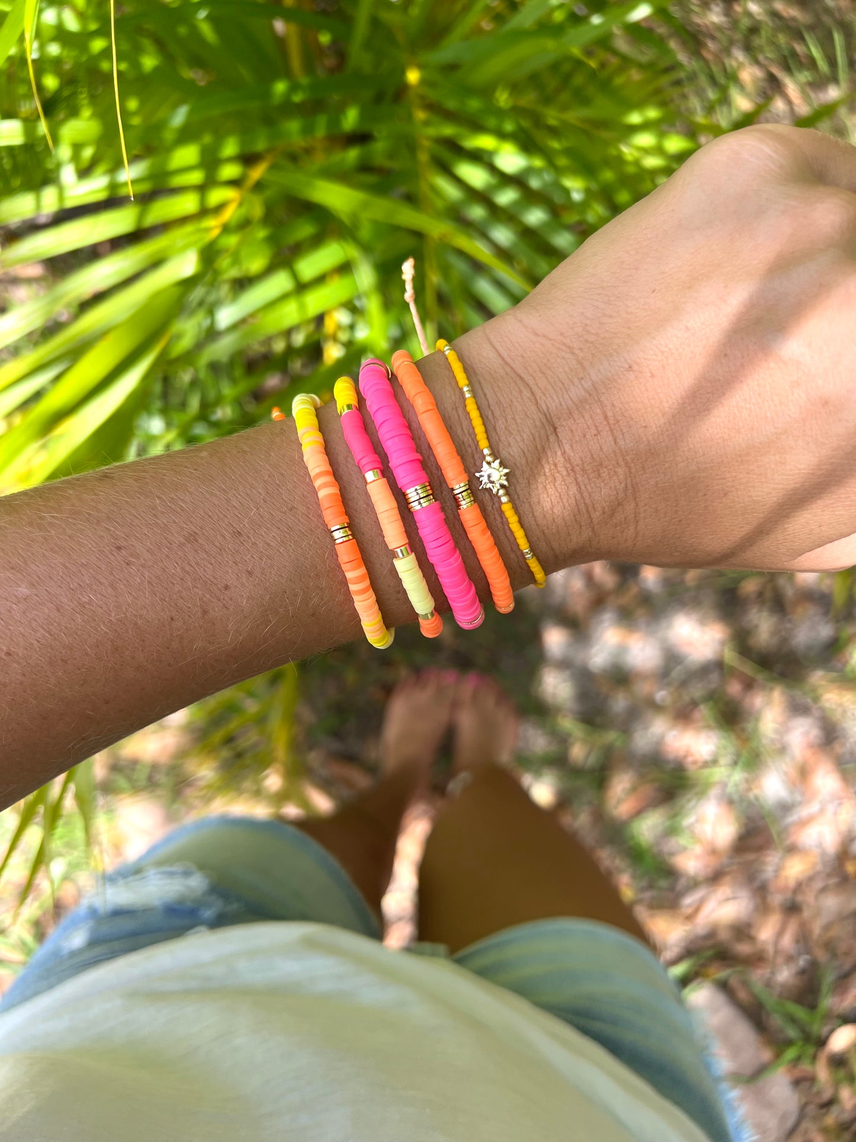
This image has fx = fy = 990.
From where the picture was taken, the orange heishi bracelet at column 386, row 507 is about 20 centimetres away.
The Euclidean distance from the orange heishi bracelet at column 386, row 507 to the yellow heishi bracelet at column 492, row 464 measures 3 centimetres.
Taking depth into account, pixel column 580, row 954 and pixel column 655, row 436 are 16 centimetres apart.
